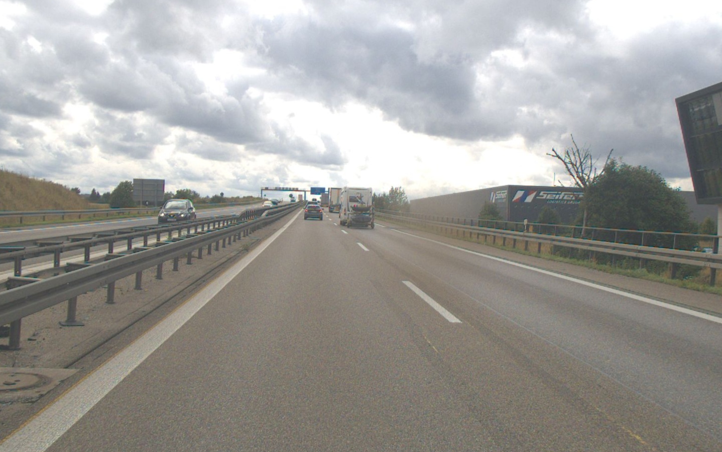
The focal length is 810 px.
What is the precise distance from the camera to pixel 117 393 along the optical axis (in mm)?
6540

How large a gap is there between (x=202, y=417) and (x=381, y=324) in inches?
198

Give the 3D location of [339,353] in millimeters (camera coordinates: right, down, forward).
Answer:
(-228, 1261, 8464)

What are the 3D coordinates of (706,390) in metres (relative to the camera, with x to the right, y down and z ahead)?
(2.95, 1.34, 7.06)

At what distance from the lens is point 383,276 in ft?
58.5

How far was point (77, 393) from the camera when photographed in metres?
6.42

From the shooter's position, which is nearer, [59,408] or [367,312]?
[59,408]

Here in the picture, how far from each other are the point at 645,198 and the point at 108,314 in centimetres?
2497

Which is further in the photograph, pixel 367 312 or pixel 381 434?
pixel 367 312

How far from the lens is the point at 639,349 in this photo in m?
8.99

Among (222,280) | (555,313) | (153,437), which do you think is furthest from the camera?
(222,280)

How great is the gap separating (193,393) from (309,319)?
14.4ft

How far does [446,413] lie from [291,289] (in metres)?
8.78

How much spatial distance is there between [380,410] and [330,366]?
1.76 meters

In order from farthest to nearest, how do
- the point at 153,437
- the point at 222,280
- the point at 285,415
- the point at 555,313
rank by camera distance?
the point at 222,280 → the point at 555,313 → the point at 285,415 → the point at 153,437

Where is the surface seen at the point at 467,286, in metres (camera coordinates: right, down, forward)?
(2.11, 1.13, 16.12)

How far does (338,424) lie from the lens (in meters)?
5.75

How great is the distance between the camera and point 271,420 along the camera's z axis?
5.85 m

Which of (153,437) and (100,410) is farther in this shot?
(100,410)

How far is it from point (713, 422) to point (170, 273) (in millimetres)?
13189

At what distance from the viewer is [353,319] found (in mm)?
11059

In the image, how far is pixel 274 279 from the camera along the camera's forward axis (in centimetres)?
1653

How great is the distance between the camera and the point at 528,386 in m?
6.97
